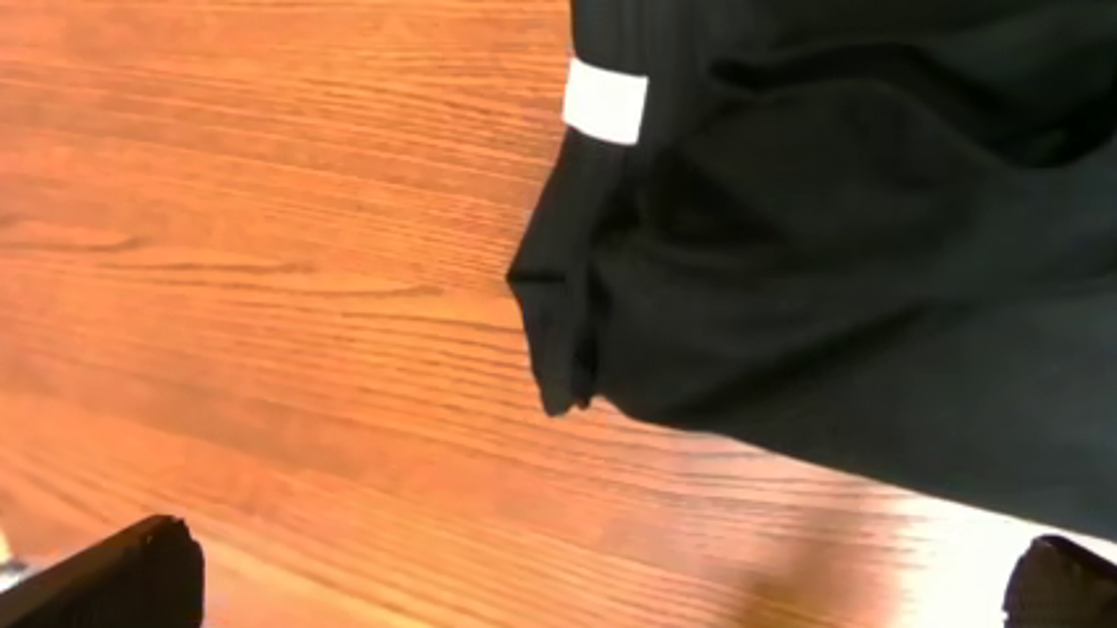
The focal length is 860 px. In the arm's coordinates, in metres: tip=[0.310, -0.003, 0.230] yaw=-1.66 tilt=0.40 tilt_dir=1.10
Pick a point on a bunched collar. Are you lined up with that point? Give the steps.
Bunched collar: at (634, 290)
Going straight down, the gripper lands at: (851, 173)
Error right in the picture: about -0.076 m
Error up in the picture: about -0.050 m
Picture right, in the arm's axes = (cos(yaw), sin(yaw)) = (cos(-1.66), sin(-1.66)) = (-0.089, -0.996)
Picture up, in the arm's axes = (-sin(yaw), cos(yaw)) = (0.996, -0.089)
Move = error right * picture right + error up * picture up = -0.076 * (-0.089, -0.996) + (-0.050) * (0.996, -0.089) = (-0.043, 0.080) m
Target = tip + move = (0.310, -0.003) + (-0.043, 0.080) = (0.267, 0.077) m
Distance to move = sqrt((-0.043)^2 + 0.080^2) = 0.091 m
Lined up (within 0.02 m)? 0.091 >= 0.02, so no
